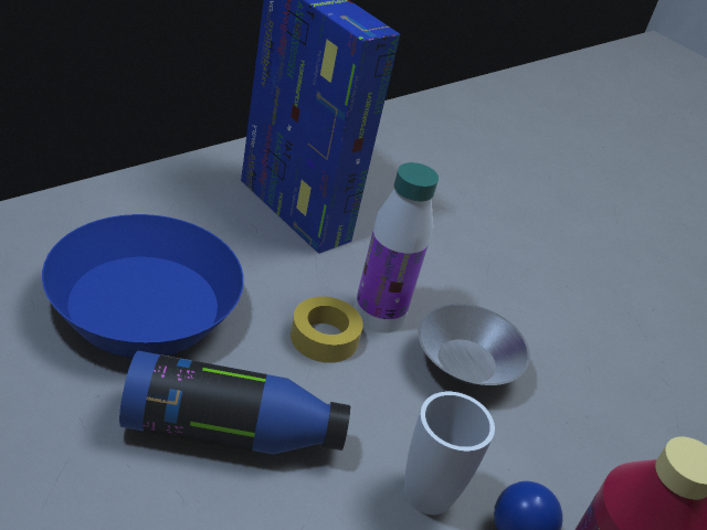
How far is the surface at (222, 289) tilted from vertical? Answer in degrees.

30

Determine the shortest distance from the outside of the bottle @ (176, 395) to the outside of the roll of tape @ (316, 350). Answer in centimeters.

5.9

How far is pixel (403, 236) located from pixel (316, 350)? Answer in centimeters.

10.7

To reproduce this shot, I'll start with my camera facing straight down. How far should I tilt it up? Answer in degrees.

52

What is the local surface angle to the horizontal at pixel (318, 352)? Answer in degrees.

90

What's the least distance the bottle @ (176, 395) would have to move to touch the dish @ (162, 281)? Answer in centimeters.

1.0

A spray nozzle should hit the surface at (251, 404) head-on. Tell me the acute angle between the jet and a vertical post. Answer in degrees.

33

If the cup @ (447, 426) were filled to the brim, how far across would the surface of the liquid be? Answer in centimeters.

4.1

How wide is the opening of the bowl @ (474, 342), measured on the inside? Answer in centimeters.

8.3

